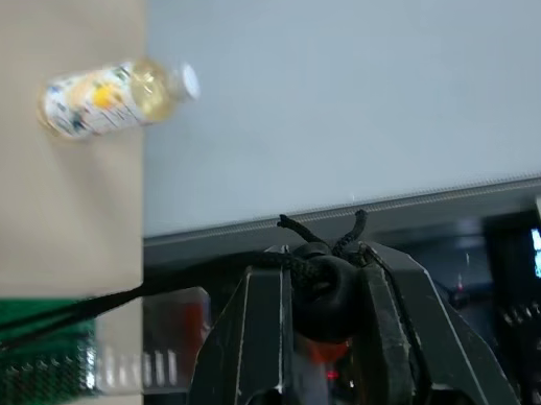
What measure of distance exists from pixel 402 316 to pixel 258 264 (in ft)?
0.10

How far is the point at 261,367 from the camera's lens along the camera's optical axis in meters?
0.06

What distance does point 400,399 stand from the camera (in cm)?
5.9

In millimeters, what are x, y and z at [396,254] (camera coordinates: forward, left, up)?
(92, -29, -12)

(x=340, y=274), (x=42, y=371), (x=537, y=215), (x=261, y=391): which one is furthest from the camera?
(x=537, y=215)

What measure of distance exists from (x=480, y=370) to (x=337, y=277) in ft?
0.11

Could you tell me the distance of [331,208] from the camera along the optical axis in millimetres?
725

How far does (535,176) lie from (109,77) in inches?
25.82

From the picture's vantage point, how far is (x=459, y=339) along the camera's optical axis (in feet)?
0.21

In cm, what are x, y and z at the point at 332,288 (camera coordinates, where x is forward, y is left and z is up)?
(8.5, -1.3, -1.8)

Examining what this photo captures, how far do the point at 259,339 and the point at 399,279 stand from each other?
0.03 metres

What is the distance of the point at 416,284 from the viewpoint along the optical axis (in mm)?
75

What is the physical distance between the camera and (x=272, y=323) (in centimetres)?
6.8

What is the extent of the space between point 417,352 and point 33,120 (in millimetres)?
494

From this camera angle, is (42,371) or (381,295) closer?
(381,295)

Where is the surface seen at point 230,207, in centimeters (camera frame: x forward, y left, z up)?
(77.9, 7.4, -0.9)

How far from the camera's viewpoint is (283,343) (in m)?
0.06

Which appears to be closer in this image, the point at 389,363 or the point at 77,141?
the point at 389,363

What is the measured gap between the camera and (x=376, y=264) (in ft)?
0.28

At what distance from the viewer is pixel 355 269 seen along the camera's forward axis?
0.09 meters

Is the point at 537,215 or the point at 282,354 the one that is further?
the point at 537,215

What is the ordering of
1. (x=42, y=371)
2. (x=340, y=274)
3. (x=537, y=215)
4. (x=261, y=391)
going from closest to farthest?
(x=261, y=391) → (x=340, y=274) → (x=42, y=371) → (x=537, y=215)

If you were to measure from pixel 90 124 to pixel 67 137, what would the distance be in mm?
35
